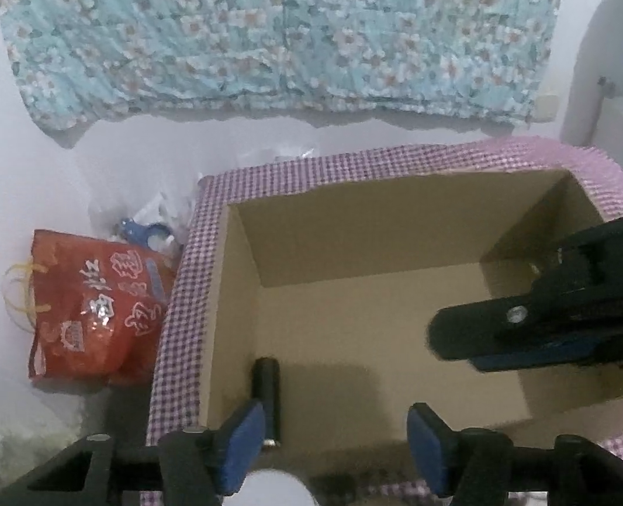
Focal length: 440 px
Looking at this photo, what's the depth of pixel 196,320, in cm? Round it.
The depth is 41 cm.
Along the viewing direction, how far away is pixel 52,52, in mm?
It's roughly 798 mm from the lens.
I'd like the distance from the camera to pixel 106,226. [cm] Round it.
Depth: 112 cm.
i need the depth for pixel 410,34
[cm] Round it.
It's 83 cm away.
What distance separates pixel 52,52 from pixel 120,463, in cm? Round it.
It's about 104 cm.
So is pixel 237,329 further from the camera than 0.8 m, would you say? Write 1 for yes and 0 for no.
0
